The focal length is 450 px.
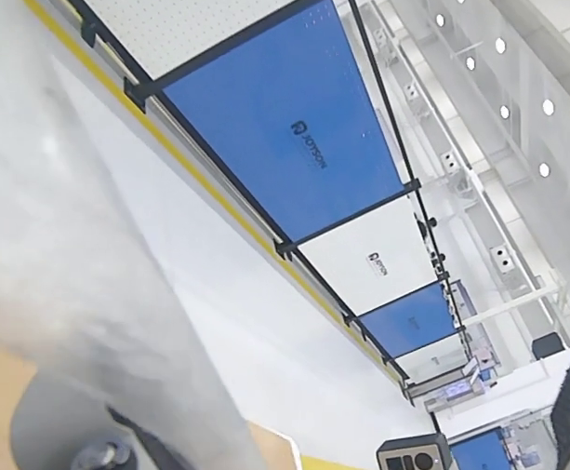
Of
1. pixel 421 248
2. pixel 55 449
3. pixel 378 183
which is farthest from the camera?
pixel 421 248

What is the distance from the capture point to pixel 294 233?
323.6cm

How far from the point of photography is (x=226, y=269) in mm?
2407

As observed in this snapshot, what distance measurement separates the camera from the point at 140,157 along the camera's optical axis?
2.132 m

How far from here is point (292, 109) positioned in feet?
8.477

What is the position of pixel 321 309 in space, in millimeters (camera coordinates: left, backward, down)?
(-297, -3634, 603)

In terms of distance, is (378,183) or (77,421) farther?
(378,183)

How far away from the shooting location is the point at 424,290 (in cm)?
408.0

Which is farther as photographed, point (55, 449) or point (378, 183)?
point (378, 183)

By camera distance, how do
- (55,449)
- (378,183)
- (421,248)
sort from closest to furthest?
1. (55,449)
2. (378,183)
3. (421,248)

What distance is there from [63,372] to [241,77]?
2.455 meters

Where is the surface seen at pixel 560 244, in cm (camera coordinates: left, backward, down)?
(-463.4, -700.2, 8.1)

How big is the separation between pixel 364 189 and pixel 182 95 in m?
1.271

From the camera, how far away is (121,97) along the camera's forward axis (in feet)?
7.348

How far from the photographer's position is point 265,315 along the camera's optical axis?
258.3 cm

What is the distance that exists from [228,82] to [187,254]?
90.4 cm

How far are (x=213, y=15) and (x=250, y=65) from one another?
0.268 meters

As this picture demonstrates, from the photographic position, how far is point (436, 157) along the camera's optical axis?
315.29 inches

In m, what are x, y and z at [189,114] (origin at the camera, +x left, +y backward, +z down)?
(0.474, -2.502, -0.596)

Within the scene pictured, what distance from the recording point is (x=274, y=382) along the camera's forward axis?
2258mm

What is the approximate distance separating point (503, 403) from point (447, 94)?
19.041ft

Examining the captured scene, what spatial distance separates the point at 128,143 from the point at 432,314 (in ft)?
11.126
